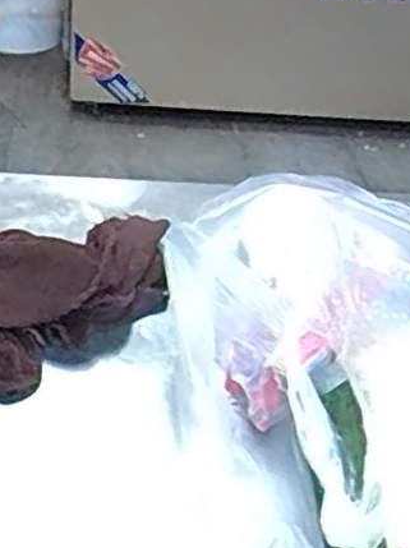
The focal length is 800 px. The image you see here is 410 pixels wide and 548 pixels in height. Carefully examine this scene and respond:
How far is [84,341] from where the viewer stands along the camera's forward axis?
17.61 inches

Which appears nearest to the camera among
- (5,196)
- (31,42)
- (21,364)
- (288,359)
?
(288,359)

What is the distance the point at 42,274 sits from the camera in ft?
1.426

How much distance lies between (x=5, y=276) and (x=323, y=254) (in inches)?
6.78

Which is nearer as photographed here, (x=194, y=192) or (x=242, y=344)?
(x=242, y=344)

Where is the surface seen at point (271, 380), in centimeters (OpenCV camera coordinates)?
(3.2, 5.1, 39.1)

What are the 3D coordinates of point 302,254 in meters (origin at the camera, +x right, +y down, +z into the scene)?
(0.048, -0.010, 0.398)

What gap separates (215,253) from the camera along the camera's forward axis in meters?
0.392

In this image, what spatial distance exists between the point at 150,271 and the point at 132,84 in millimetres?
1623

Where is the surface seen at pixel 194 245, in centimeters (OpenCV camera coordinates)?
(-0.5, -1.4, 39.7)

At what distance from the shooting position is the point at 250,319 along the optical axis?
1.251 feet

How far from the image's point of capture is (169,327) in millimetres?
471

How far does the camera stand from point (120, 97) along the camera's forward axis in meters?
2.037

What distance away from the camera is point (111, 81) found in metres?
2.022

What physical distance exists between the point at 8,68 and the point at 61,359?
76.12 inches

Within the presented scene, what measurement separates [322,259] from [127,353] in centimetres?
12.6

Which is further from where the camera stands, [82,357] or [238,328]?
[82,357]

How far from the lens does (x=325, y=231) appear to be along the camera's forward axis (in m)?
0.402

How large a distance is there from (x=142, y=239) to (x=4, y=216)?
10.9cm

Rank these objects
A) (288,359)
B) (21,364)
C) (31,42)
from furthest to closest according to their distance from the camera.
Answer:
1. (31,42)
2. (21,364)
3. (288,359)

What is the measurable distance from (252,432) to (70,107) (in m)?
1.783

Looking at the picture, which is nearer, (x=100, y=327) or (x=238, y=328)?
(x=238, y=328)

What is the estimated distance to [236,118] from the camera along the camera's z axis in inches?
81.37
